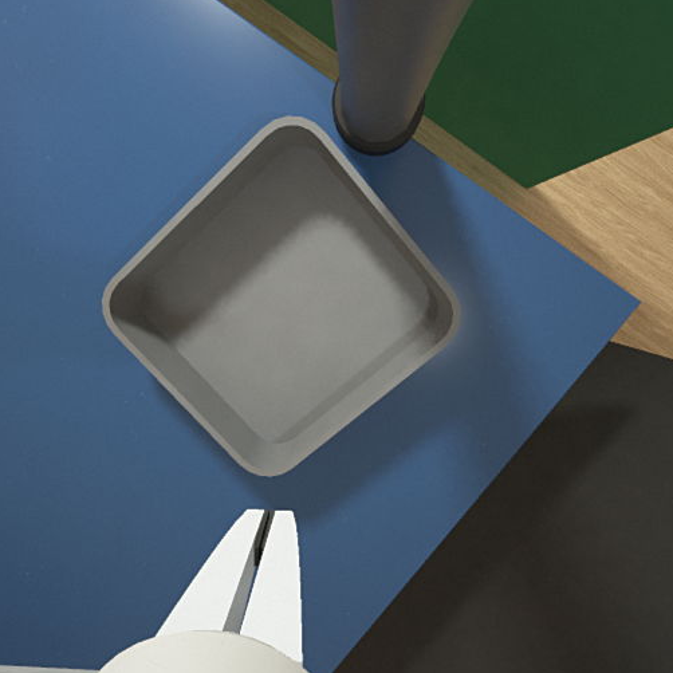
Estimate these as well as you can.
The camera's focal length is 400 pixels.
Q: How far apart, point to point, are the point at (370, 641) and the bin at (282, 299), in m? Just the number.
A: 0.806
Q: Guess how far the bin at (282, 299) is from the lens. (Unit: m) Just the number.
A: 0.445
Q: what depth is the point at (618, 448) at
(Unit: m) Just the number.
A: 0.595
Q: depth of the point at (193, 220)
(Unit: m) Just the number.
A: 0.394
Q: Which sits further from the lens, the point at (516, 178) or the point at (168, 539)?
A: point at (516, 178)
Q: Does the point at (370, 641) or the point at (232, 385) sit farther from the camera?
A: point at (370, 641)
